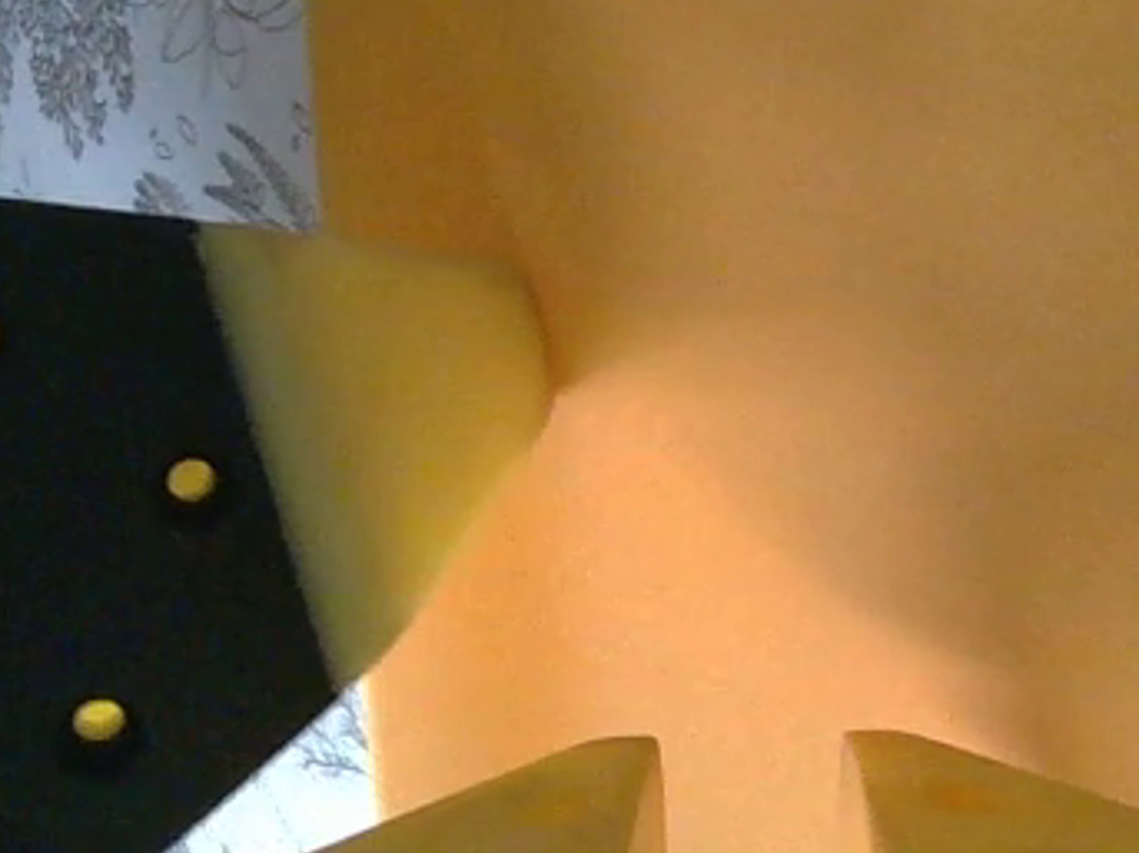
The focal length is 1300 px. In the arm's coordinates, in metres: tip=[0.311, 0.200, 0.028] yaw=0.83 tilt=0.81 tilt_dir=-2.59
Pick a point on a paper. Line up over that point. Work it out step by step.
Paper: at (828, 8)
Going straight down, the gripper lands at: (904, 701)
Offset right in the image ~ -0.007 m
Offset up in the image ~ 0.055 m
Image right, in the arm's axes = (cos(yaw), sin(yaw)) = (cos(0.83), sin(0.83)) = (0.675, 0.738)
Image up, in the arm's axes = (-sin(yaw), cos(yaw)) = (-0.738, 0.675)
Move = offset right * image right + offset up * image up = -0.007 * (0.675, 0.738) + 0.055 * (-0.738, 0.675) = (-0.045, 0.032) m
New position = tip + move = (0.311, 0.200) + (-0.045, 0.032) = (0.266, 0.232) m
Length of the move = sqrt((-0.045)**2 + 0.032**2) = 0.055 m
Lined up to begin with (within 0.02 m)? 0.055 >= 0.02, so no
